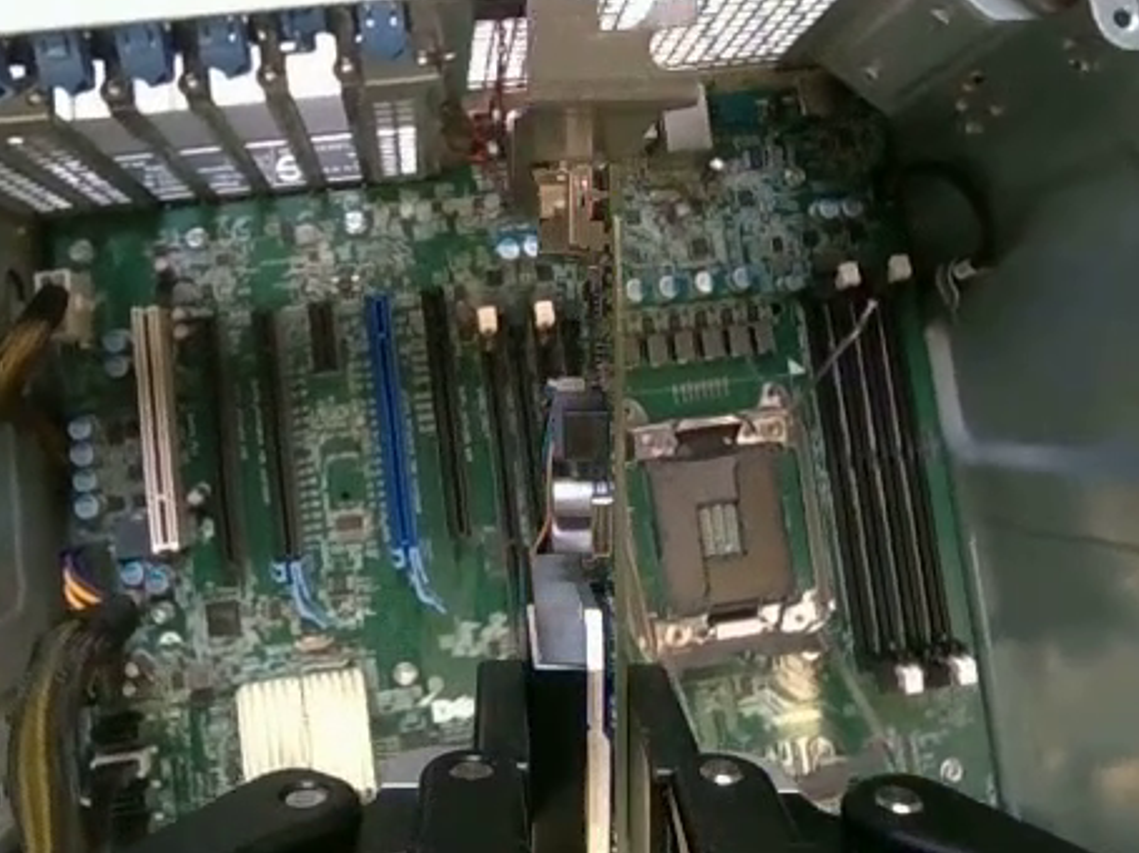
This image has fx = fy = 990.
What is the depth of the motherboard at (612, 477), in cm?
35.7
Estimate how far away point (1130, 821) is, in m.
0.289
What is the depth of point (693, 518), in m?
0.364
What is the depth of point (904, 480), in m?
0.372
